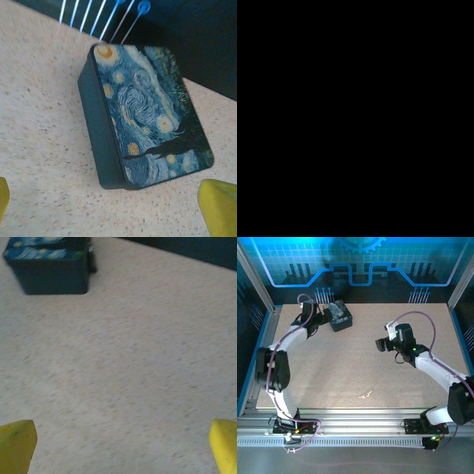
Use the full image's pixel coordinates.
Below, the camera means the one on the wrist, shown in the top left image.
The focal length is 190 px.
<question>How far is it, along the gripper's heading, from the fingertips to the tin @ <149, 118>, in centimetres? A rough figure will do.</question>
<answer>Approx. 13 cm.</answer>
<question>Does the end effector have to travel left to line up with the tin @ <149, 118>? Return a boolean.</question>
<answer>false</answer>
